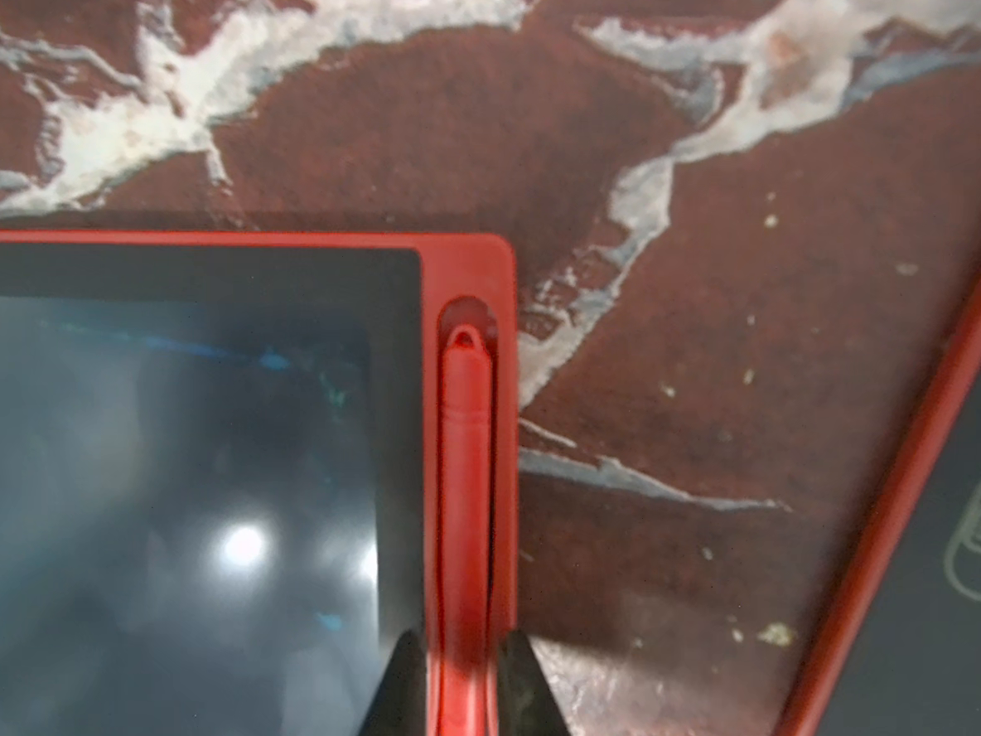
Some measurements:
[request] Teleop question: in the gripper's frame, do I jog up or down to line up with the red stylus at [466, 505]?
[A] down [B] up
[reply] B
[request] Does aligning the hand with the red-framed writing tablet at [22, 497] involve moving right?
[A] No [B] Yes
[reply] A
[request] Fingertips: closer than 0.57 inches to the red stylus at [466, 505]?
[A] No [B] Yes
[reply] A
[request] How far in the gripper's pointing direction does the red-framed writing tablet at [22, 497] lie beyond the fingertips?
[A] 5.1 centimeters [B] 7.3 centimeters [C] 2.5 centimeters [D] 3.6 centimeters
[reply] C
